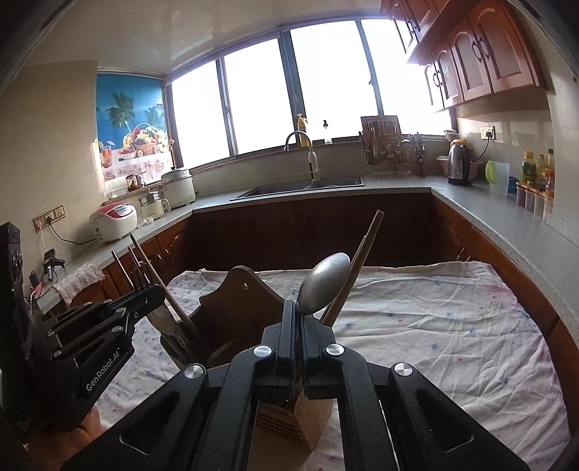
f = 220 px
Input: Could you estimate how far point (214, 310) is from the camera (m)? Format: JSON
Output: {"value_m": 0.204}
Input: Any idea how far point (449, 278) is from point (379, 188) (m)? Format: JSON
Output: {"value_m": 0.751}
Input: which of point (287, 357) and point (331, 191) does the camera see from farther away
Format: JSON
Output: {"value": "point (331, 191)"}
Input: Pick the farther one: point (449, 278) or point (399, 138). Format: JSON
Output: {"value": "point (399, 138)"}
Input: please estimate depth for point (276, 86)
In m, please. Format: JSON
Output: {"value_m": 1.539}
Input: Find the depth of point (379, 188). In m, please. Format: JSON
Output: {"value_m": 1.016}
